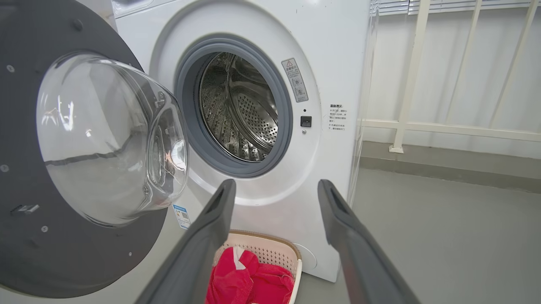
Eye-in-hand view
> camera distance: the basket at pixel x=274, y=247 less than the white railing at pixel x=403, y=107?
yes
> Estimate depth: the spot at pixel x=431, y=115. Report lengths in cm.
102.8cm
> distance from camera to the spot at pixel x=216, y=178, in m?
0.588m
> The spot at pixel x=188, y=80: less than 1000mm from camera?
yes
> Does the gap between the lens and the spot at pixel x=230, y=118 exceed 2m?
no
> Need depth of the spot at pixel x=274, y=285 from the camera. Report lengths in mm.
490mm
